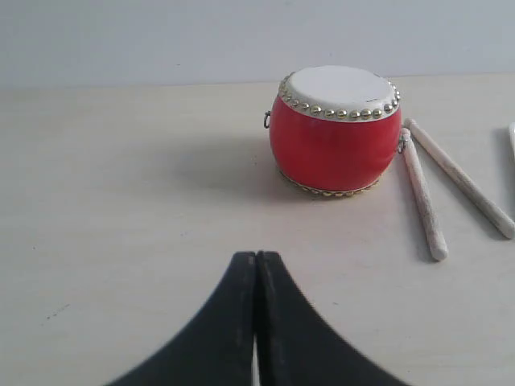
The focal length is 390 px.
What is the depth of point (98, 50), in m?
0.613
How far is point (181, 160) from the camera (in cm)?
47.8
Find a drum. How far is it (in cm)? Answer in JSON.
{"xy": [333, 121], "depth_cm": 36.6}
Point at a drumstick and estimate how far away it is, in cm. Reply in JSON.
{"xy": [500, 219], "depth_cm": 38.8}
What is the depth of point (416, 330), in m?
0.298
